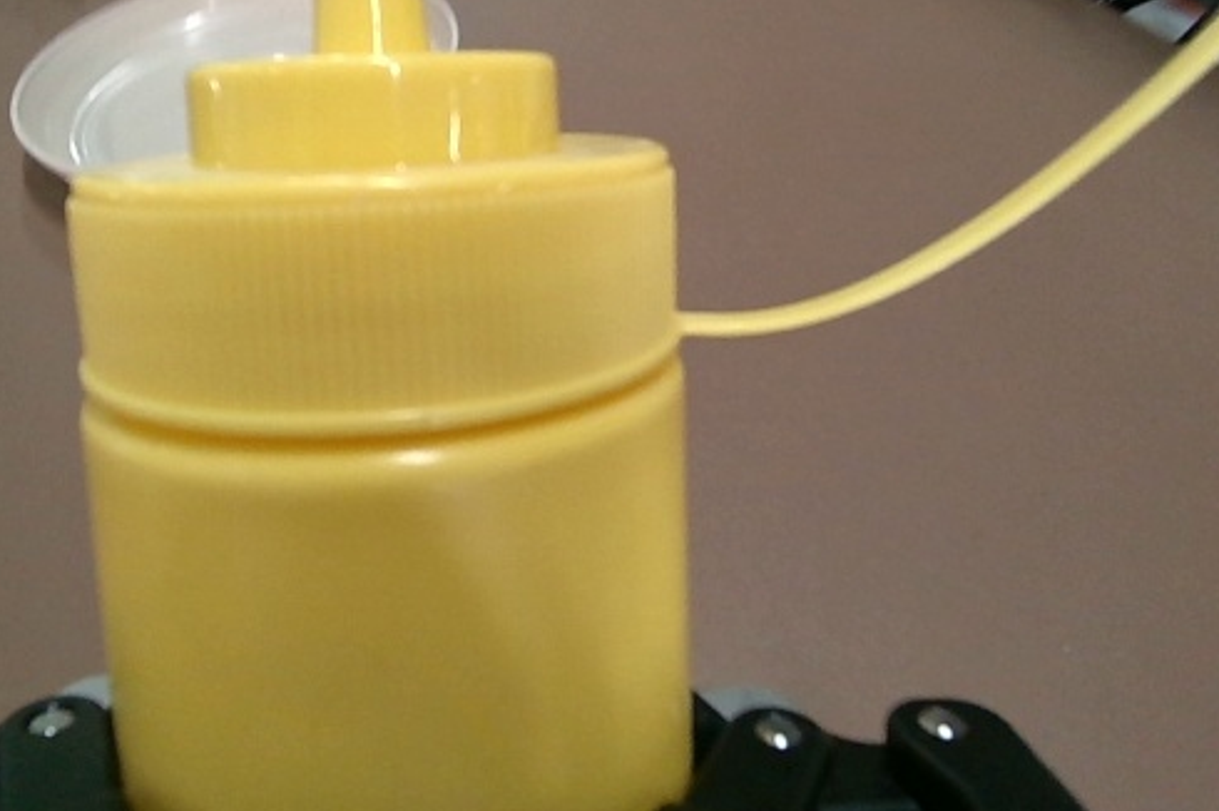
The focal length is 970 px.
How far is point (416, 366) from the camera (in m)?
0.069
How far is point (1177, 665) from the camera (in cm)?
22.4
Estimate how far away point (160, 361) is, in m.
0.072
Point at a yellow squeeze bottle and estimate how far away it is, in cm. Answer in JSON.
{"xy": [384, 414], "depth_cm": 6.9}
